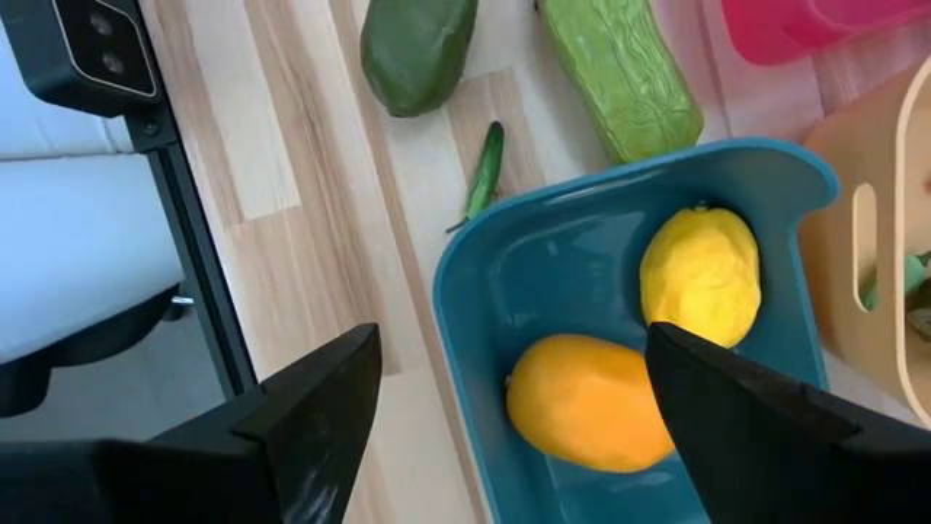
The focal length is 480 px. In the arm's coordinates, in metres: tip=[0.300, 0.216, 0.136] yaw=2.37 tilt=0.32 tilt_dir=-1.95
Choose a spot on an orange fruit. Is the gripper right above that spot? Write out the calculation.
Orange fruit: pixel (591, 401)
Going straight down, the gripper lands at: (526, 284)
Error right in the image ≈ 0.027 m
Error up in the image ≈ -0.042 m
Image right, in the arm's axes = (cos(yaw), sin(yaw)) = (cos(2.37), sin(2.37)) = (-0.717, 0.697)
Image up, in the arm's axes = (-sin(yaw), cos(yaw)) = (-0.697, -0.717)
Move = error right × image right + error up × image up = 0.027 × (-0.717, 0.697) + (-0.042) × (-0.697, -0.717) = (0.010, 0.049) m
Target = tip + move = (0.300, 0.216) + (0.010, 0.049) = (0.310, 0.265) m
Length of the move = √(0.010² + 0.049²) = 0.050 m
Lined up (within 0.02 m)? 0.050 ≥ 0.02, so no
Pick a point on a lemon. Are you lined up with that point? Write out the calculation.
Lemon: pixel (703, 274)
Going straight down, the gripper lands at: (526, 284)
Error right in the image ≈ 0.072 m
Error up in the image ≈ 0.009 m
Image right, in the arm's axes = (cos(yaw), sin(yaw)) = (cos(2.37), sin(2.37)) = (-0.717, 0.697)
Image up, in the arm's axes = (-sin(yaw), cos(yaw)) = (-0.697, -0.717)
Move = error right × image right + error up × image up = 0.072 × (-0.717, 0.697) + 0.009 × (-0.697, -0.717) = (-0.058, 0.044) m
Target = tip + move = (0.300, 0.216) + (-0.058, 0.044) = (0.242, 0.260) m
Length of the move = √((-0.058)² + 0.044²) = 0.073 m
Lined up (within 0.02 m)? 0.073 ≥ 0.02, so no
